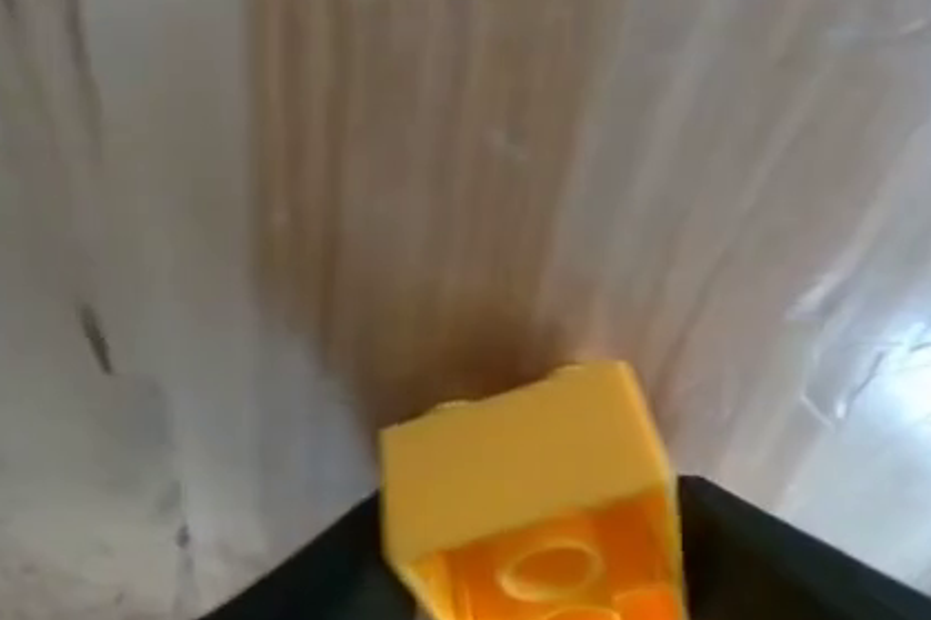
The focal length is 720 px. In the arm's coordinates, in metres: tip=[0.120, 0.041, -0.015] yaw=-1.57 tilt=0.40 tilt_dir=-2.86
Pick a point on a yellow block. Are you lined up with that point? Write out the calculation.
Yellow block: at (534, 565)
Spot straight below the gripper: (550, 505)
Gap right in the image ≈ -0.007 m
Gap up in the image ≈ 0.017 m (as if seen from straight overhead; perspective puts the point's pixel below the landing spot)
Image right, in the arm's axes = (cos(yaw), sin(yaw)) = (cos(-1.57), sin(-1.57)) = (0.001, -1.000)
Image up, in the arm's axes = (-sin(yaw), cos(yaw)) = (1.000, 0.001)
Move = gap right × image right + gap up × image up = -0.007 × (0.001, -1.000) + 0.017 × (1.000, 0.001) = (0.017, 0.007) m
Goal = tip + move = (0.120, 0.041) + (0.017, 0.007) = (0.137, 0.048) m
Length of the move = √(0.017² + 0.007²) = 0.018 m
Lined up (within 0.02 m)? 0.018 < 0.02, so yes
